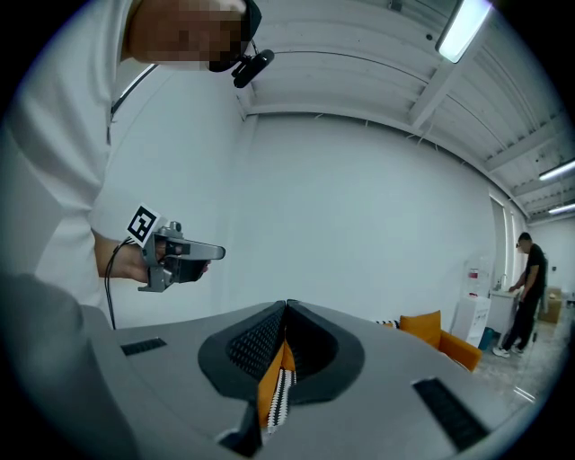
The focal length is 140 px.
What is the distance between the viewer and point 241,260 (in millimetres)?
1166

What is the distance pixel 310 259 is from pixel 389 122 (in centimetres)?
182.0

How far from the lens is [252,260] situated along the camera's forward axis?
3.804 ft

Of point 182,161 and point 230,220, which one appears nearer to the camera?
point 182,161

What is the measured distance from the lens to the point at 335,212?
1.171 m

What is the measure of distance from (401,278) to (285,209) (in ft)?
4.169

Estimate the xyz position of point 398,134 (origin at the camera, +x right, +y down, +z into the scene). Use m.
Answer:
(1.410, -1.205, 1.232)

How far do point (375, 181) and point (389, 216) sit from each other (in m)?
0.383

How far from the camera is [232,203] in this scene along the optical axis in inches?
48.45

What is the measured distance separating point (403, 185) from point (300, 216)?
3.827ft

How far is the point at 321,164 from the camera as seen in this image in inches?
48.91

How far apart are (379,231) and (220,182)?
152.2cm

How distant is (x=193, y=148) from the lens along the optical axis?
778mm

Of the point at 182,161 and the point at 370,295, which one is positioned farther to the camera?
the point at 370,295

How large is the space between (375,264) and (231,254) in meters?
1.297

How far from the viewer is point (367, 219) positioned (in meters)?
1.137

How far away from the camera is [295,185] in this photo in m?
1.229

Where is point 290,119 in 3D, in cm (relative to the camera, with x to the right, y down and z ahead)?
(3.2, -128.0, 133.1)

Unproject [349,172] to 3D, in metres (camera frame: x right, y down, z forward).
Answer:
(0.615, -0.562, 1.220)

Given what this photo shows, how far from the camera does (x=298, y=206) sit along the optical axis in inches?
47.22
